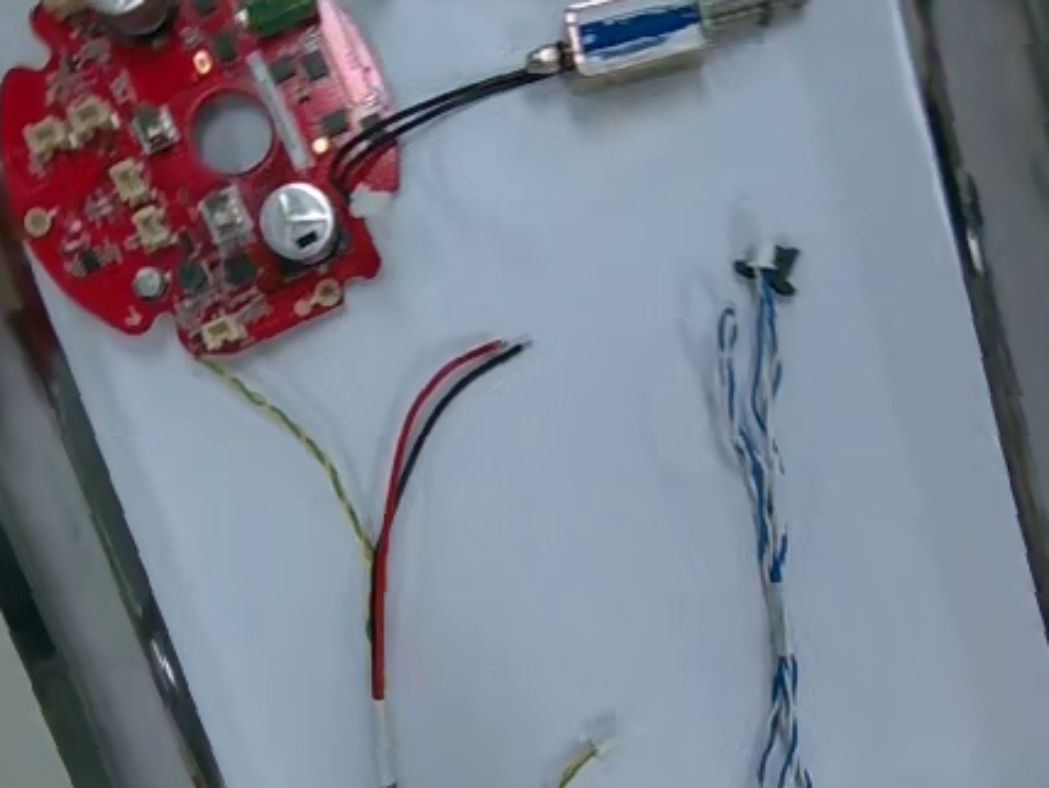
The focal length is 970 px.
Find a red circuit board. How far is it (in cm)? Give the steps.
Pixel: (145, 238)
Opposite edges: (25, 233), (373, 59)
Size in pixels = √((373 - 25)² + (233 - 59)²) = 389 px
True size ≈ 8.9 cm
Distance from the camera = focal length · true size / size in pixels = 970 · 8.9 / 389 = 22.2 cm
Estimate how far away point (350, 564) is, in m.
0.244
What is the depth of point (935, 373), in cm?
22.2
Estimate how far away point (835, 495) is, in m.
0.230
